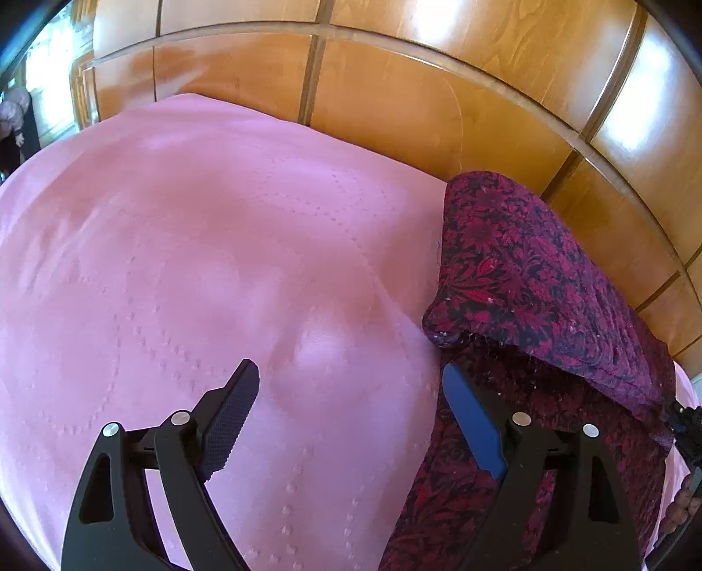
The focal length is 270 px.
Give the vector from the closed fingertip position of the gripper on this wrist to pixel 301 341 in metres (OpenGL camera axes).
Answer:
(-0.029, 0.006, -0.024)

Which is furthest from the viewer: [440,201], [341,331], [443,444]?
[440,201]

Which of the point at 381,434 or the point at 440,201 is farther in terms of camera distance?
the point at 440,201

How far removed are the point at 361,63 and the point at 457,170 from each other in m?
0.225

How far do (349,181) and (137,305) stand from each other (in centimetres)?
22.9

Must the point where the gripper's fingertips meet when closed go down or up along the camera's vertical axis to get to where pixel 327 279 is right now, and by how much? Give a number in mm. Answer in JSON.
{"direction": "up", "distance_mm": 43}

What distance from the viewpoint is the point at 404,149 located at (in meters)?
0.378

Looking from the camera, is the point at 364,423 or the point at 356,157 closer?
the point at 364,423

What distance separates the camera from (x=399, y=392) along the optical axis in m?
0.148

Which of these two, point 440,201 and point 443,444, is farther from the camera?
point 440,201

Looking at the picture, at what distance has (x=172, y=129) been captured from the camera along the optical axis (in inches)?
11.11

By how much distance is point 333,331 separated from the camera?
163 millimetres

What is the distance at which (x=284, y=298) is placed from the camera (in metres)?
0.169

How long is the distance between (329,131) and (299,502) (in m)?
0.472

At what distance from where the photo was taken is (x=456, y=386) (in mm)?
97

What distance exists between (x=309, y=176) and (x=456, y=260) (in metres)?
0.175

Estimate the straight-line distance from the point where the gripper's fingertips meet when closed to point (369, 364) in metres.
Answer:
0.028

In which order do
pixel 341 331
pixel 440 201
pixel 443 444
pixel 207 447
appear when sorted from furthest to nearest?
1. pixel 440 201
2. pixel 341 331
3. pixel 443 444
4. pixel 207 447

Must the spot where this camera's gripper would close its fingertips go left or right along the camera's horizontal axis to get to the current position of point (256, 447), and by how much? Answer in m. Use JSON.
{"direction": "left", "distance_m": 0.049}

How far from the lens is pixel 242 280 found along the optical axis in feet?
0.555

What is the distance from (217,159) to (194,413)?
10.92 inches

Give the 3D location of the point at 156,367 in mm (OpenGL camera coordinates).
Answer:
(-114, -45, -124)

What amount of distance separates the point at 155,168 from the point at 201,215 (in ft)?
0.425

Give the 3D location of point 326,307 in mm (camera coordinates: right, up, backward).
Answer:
(-16, -10, -172)

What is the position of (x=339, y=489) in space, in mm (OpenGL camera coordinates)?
(-6, -100, -110)

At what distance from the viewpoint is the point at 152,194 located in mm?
201

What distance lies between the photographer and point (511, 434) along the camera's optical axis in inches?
2.49
